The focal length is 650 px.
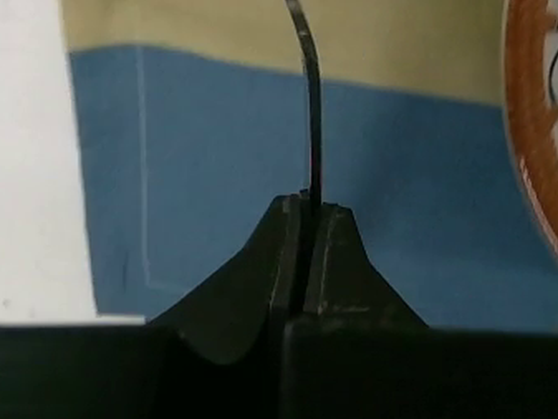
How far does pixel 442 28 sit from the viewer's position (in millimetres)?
160

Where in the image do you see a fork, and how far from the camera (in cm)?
(297, 7), 16.7 cm

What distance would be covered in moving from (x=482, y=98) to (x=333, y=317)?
0.347 feet

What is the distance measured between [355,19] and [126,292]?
13.6cm

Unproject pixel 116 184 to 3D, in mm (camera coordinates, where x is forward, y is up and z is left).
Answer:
(218, 9, 53)

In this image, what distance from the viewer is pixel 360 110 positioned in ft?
0.59

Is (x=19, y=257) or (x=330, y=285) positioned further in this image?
(x=19, y=257)

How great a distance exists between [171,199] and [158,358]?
0.579 ft

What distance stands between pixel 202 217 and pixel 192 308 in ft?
0.42

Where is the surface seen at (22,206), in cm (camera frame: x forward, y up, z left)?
(24.2, 0.2, 9.1)

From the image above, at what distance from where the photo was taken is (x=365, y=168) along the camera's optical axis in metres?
0.19

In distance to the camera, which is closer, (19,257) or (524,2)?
(524,2)

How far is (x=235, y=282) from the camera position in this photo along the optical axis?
98 millimetres

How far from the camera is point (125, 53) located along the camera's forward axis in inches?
7.41

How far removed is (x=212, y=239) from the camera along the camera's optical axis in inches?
8.74

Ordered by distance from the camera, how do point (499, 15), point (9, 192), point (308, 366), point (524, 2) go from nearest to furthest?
point (308, 366) → point (524, 2) → point (499, 15) → point (9, 192)

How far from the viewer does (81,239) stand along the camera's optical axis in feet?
0.80

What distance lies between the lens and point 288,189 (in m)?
0.20
